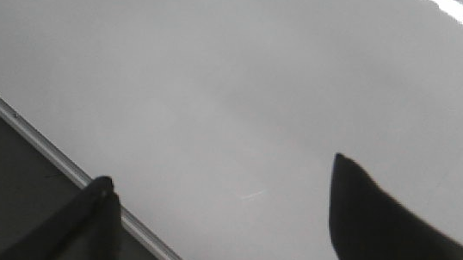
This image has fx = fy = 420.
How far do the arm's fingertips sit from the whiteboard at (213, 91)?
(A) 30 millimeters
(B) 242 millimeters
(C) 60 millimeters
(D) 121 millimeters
B
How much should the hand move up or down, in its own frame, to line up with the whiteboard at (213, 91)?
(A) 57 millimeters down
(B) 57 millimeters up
A
